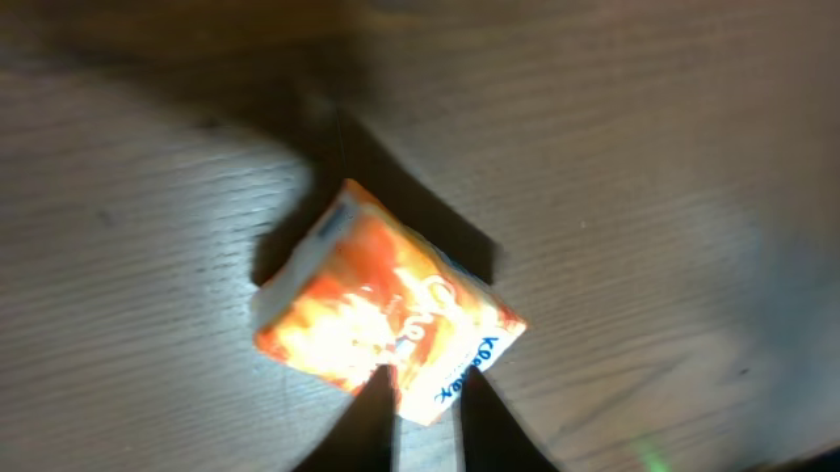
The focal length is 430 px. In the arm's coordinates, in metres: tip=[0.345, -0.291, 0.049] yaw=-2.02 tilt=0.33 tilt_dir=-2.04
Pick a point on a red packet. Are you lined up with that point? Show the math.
Red packet: pixel (369, 303)
Going straight down, the gripper lands at: (393, 328)
Error right in the image ≈ -0.006 m
Error up in the image ≈ 0.007 m
Image right, in the arm's axes = (cos(yaw), sin(yaw)) = (cos(-2.02), sin(-2.02)) = (-0.434, -0.901)
Image up, in the arm's axes = (-sin(yaw), cos(yaw)) = (0.901, -0.434)
Move = error right · image right + error up · image up = -0.006 · (-0.434, -0.901) + 0.007 · (0.901, -0.434) = (0.009, 0.002) m
Goal = tip + move = (0.345, -0.291) + (0.009, 0.002) = (0.354, -0.289) m
Distance to move = √(0.009² + 0.002²) = 0.009 m
Lined up (within 0.02 m)? 0.009 < 0.02, so yes
